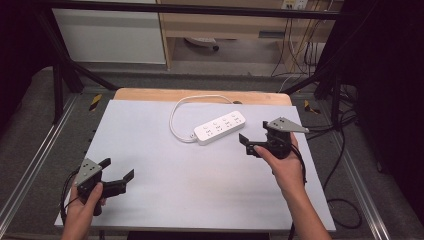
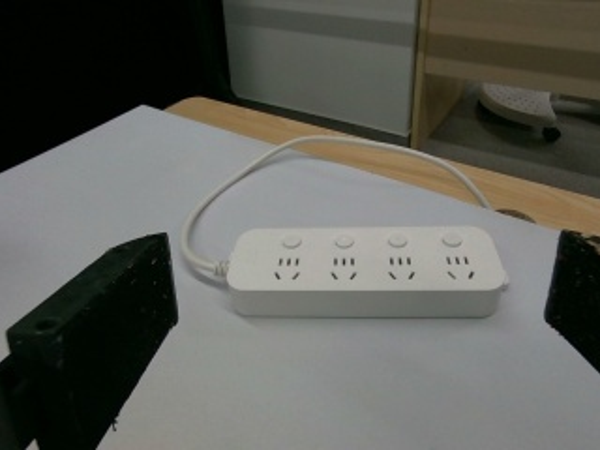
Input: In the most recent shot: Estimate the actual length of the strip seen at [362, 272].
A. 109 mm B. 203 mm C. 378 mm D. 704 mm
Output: B.
